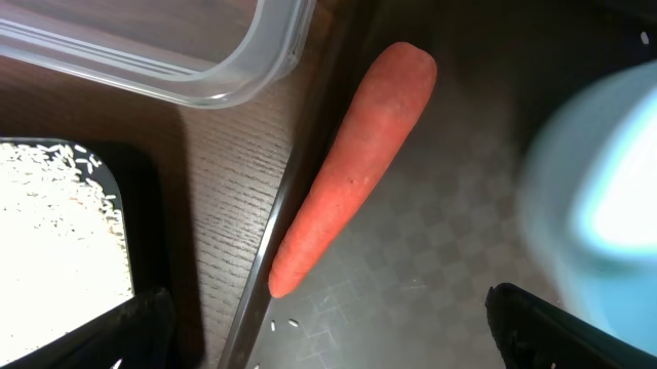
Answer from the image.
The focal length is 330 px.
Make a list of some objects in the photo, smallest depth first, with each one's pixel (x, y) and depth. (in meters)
1. orange carrot: [394, 92]; 0.136 m
2. black tray: [365, 28]; 0.157 m
3. clear plastic container: [198, 53]; 0.165 m

